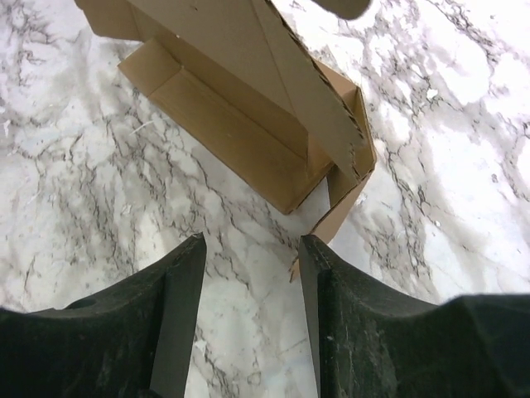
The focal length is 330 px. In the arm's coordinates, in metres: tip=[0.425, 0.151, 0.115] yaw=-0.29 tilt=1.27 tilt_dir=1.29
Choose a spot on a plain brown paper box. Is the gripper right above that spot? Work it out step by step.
Plain brown paper box: at (224, 99)
Where the gripper would land: (262, 276)
Offset right in the image ~ -0.031 m
Offset up in the image ~ 0.153 m
Image right, in the arm's axes = (cos(yaw), sin(yaw)) = (cos(-0.29), sin(-0.29)) = (0.958, -0.286)
Image up, in the arm's axes = (-sin(yaw), cos(yaw)) = (0.286, 0.958)
Move = offset right * image right + offset up * image up = -0.031 * (0.958, -0.286) + 0.153 * (0.286, 0.958) = (0.014, 0.155) m
New position = tip + move = (0.425, 0.151) + (0.014, 0.155) = (0.439, 0.306) m
Distance to move = sqrt(0.014**2 + 0.155**2) = 0.156 m
Lined up (within 0.02 m)? 0.156 >= 0.02, so no
